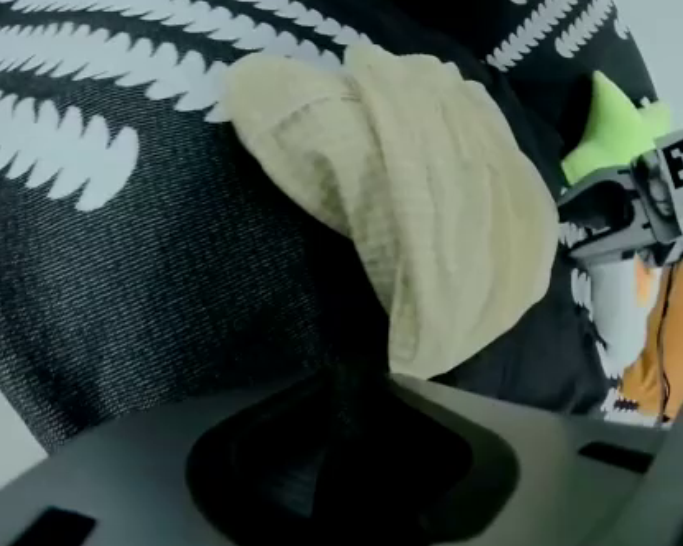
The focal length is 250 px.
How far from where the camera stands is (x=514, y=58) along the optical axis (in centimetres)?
27.7

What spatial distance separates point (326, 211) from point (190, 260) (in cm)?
6.6

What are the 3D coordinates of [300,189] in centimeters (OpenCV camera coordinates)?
(-2.0, -3.9, 11.2)

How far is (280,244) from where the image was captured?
114mm

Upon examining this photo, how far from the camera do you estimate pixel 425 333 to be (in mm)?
116

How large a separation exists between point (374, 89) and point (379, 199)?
6.3cm

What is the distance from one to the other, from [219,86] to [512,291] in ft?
0.703

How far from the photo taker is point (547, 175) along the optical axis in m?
0.268

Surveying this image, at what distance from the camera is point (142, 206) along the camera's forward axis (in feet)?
0.291

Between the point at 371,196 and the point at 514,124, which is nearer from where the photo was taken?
the point at 371,196

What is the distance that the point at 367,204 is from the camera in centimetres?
11.1

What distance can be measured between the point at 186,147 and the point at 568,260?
0.387 metres

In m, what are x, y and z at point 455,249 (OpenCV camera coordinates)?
(0.059, -0.012, 0.121)

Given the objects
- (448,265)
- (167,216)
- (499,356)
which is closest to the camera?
(167,216)

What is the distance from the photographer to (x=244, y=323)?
0.103 metres

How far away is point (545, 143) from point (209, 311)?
508 mm

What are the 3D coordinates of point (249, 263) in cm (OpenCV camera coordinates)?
(-4.1, -0.4, 10.7)

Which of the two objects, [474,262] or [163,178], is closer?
[163,178]

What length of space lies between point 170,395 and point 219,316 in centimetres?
4.0

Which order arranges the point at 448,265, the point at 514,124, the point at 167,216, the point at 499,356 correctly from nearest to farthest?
the point at 167,216
the point at 448,265
the point at 499,356
the point at 514,124

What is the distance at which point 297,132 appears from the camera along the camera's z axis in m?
0.104

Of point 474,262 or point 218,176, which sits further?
point 474,262

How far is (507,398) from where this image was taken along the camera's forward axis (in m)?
0.168
